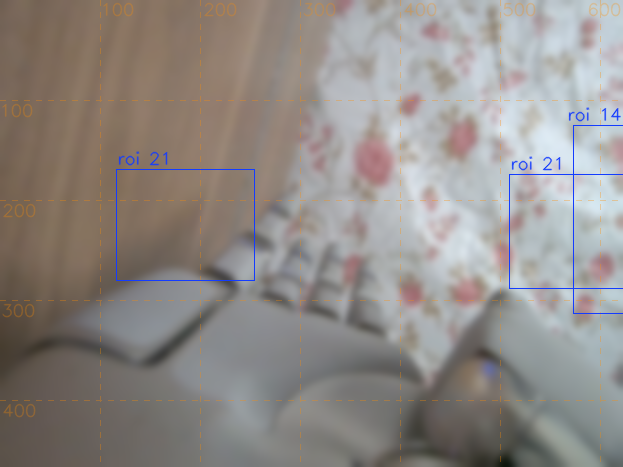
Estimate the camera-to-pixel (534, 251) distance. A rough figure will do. Around 576 mm
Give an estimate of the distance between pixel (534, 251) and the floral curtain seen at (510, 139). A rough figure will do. Around 220 mm
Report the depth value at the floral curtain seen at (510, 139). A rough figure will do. Around 557 mm
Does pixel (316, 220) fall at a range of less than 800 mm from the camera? Yes
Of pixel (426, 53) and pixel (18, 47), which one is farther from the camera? Pixel (426, 53)
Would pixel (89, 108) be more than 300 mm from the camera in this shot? No
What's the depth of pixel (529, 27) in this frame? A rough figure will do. Around 541 mm
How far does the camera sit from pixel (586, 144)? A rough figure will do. Around 558 mm
